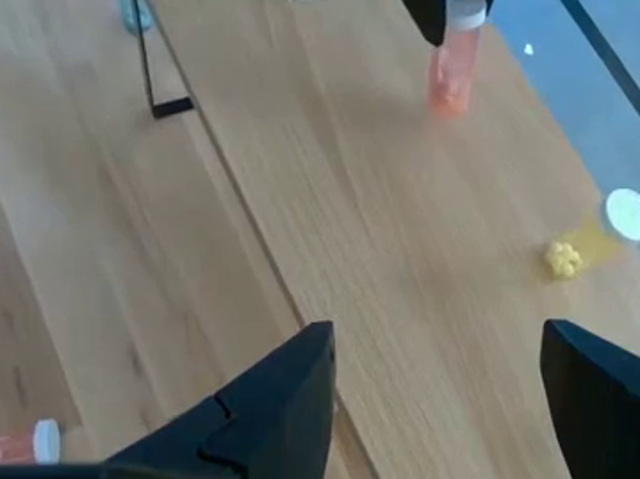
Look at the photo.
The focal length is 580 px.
Operator: Depth check: is the spot at pixel [615, 125] in front of the pink-red medicine bottle @ [451, 68] from the camera's point of view? Reply YES or NO.
Robot: NO
Operator: Next: the spot at pixel [551, 316] or the spot at pixel [261, 462], which is closer to the camera?
Robot: The spot at pixel [261, 462]
Operator: Check if the yellow bottle @ [594, 230] is closer to camera than the spot at pixel [31, 104]. Reply YES or NO.
Robot: YES
